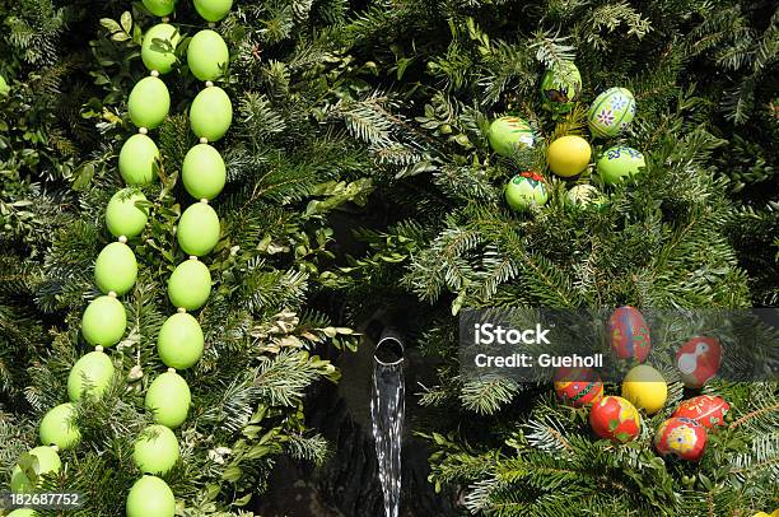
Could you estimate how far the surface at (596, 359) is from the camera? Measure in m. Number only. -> 1.449
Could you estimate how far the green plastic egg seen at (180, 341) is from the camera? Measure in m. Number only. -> 1.451
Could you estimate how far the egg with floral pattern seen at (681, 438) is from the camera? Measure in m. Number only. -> 1.379
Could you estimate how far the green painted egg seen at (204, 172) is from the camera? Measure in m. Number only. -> 1.506
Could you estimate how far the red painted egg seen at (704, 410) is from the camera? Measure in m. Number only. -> 1.413
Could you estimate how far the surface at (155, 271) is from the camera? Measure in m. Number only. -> 1.526
